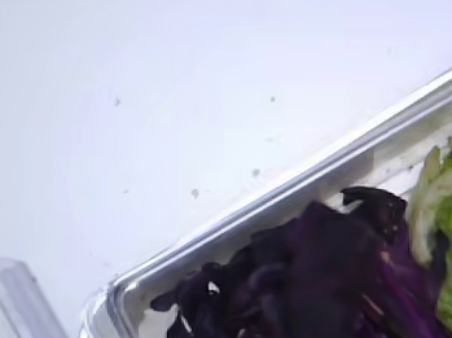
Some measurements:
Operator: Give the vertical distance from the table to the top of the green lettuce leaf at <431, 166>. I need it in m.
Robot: Its top is 0.017 metres up.
